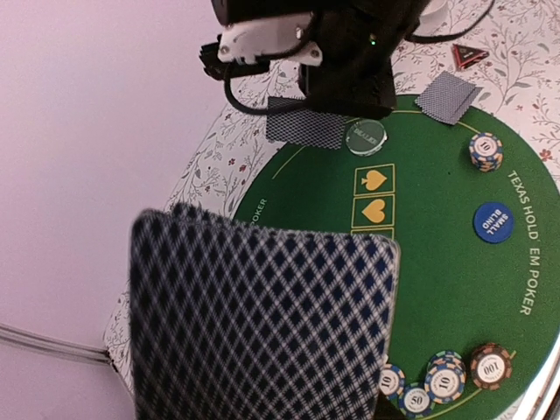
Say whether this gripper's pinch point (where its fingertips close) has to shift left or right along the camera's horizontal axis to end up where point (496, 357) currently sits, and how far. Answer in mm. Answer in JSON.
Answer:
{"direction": "right", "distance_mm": 195}

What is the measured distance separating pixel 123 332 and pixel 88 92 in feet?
1.616

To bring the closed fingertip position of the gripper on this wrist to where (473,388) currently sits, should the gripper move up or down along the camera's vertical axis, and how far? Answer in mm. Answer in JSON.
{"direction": "down", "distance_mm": 128}

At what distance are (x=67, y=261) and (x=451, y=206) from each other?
2.199ft

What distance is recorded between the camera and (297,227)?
0.416m

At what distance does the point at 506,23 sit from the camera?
13.64 inches

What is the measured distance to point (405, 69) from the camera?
1.413 ft

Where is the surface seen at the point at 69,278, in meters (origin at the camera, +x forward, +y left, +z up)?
(0.509, 0.437, -0.151)

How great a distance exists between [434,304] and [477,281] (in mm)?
53

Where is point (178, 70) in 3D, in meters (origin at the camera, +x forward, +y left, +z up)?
(0.575, 0.214, 0.294)

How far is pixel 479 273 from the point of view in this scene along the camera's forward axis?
0.853 ft

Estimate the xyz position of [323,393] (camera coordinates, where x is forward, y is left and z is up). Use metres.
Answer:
(0.054, -0.010, -0.039)

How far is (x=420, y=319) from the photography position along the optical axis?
0.907 feet

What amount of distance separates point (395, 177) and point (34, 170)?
59.9 centimetres

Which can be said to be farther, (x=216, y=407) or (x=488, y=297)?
(x=488, y=297)

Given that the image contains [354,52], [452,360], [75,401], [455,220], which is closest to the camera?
[354,52]

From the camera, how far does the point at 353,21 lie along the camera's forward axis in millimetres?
140

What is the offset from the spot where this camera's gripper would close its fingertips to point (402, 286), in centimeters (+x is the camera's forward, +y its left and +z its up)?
(20.9, -13.8, -3.7)

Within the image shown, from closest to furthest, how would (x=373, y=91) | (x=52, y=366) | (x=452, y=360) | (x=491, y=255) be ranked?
(x=373, y=91) < (x=452, y=360) < (x=491, y=255) < (x=52, y=366)

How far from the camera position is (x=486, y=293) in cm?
24.7

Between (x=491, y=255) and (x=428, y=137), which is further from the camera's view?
(x=428, y=137)

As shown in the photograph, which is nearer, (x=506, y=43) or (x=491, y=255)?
(x=491, y=255)

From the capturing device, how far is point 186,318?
5.3 cm

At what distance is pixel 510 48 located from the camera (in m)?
0.329

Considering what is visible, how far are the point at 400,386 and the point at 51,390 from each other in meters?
0.592

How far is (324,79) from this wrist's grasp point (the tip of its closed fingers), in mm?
167

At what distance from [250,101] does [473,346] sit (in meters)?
0.599
